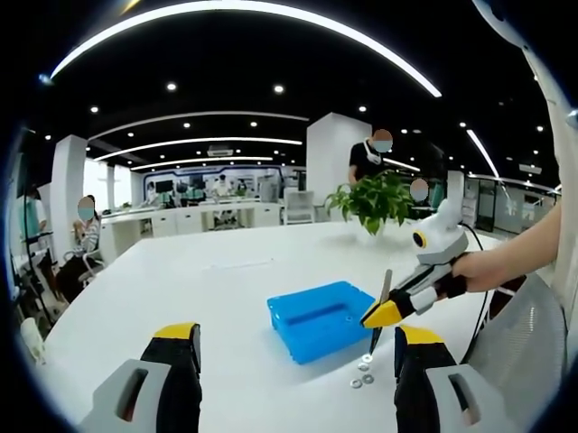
Which is farther out, the spot at [223, 290] or the potted plant at [376, 198]?
the potted plant at [376, 198]

For my depth test, please say which of the spot at [315, 390] and the container at [320, 317] is the farther object.
the container at [320, 317]

Which is further off, the spot at [264, 213] or the spot at [414, 278]?
the spot at [264, 213]

depth of the spot at [194, 219]
about 2412 millimetres

Quick one: depth of the spot at [427, 229]?
about 208 millimetres

Judging from the image, how far is the potted plant at [376, 198] from the spot at [264, 213]?
about 2401 millimetres

What depth does the camera see the spot at [362, 113] at?
about 3145 millimetres

